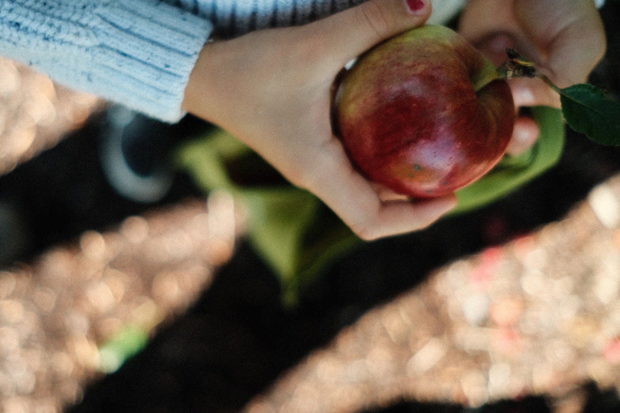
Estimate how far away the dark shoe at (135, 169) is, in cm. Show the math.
Edge pixels: (136, 112), (136, 201)
Physical size parallel to the image plane ≈ 5.2 cm
Apparent size = 201 - 112 = 89 px
Focal length ≈ 1420 px
Distance = focal length * physical size / apparent size = 1420 * 5.2 / 89 = 83.0 cm
